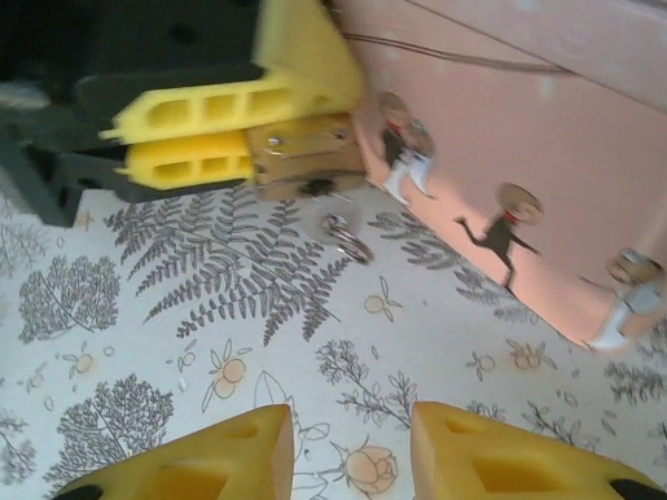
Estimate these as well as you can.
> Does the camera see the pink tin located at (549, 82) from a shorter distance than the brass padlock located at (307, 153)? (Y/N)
Y
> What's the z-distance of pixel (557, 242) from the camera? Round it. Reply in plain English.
Pixel (557, 242) sits 12 centimeters from the camera.
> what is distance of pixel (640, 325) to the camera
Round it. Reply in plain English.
The camera depth at pixel (640, 325) is 12 centimeters.
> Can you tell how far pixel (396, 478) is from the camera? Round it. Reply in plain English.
The distance from the camera to pixel (396, 478) is 18 centimeters.
